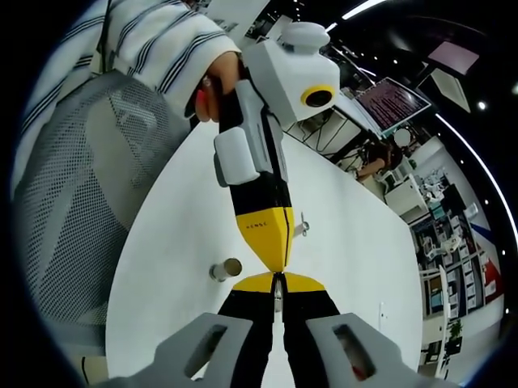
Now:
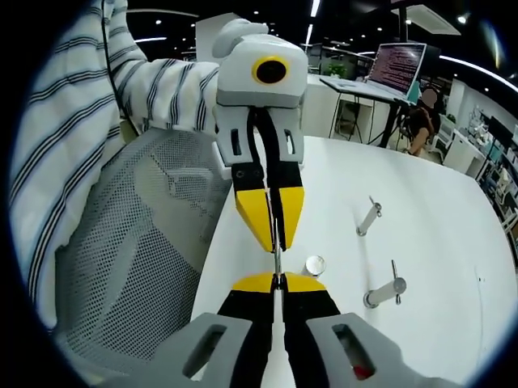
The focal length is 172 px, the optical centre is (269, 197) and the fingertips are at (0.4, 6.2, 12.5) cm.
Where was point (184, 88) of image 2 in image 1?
[168, 35]
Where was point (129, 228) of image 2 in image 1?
[67, 178]
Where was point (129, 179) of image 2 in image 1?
[79, 119]
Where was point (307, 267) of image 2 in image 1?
[225, 268]
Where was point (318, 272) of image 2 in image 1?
[234, 274]
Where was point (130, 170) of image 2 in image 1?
[84, 111]
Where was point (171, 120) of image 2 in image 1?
[135, 65]
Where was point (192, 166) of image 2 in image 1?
[140, 108]
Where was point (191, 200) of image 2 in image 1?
[132, 139]
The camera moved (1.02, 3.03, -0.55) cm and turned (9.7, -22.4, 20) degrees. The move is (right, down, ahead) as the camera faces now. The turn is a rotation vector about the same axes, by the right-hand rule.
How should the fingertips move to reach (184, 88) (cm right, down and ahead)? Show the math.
Match in image 1: (168, 35)
Lens distortion: too large to triangulate
Depth by eye ≈ 18.5 cm
Right of the camera ≈ -12.2 cm
Down from the camera ≈ -15.6 cm
From the fingertips = (right, down, depth) − fingertips = (-12.2, -15.6, 18.5) − (0.4, 6.2, 12.5) = (-12.6, -21.8, 6.0) cm
Between the fingers? no
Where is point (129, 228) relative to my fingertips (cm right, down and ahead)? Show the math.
Match in image 1: (67, 178)
Lens distortion: too large to triangulate
Depth by eye ≈ 16.4 cm
Right of the camera ≈ -18.0 cm
Down from the camera ≈ 3.9 cm
From the fingertips = (right, down, depth) − fingertips = (-18.0, 3.9, 16.4) − (0.4, 6.2, 12.5) = (-18.4, -2.3, 3.9) cm
Between the fingers? no
